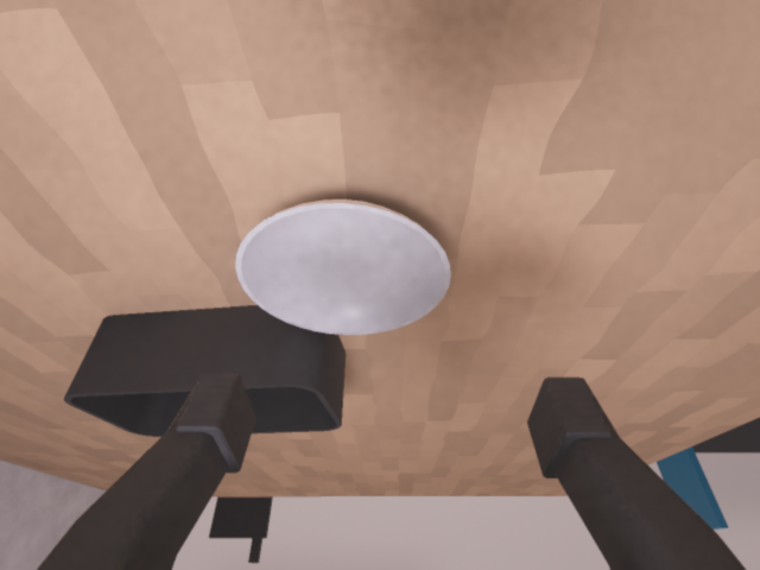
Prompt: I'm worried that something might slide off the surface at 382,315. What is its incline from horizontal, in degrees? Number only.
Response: 52

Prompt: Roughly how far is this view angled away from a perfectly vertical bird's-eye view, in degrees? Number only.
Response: 53

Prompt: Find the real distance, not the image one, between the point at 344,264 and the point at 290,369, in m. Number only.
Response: 0.080

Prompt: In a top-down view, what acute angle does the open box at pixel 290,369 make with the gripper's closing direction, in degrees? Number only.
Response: 6

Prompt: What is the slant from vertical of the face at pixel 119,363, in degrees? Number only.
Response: 0

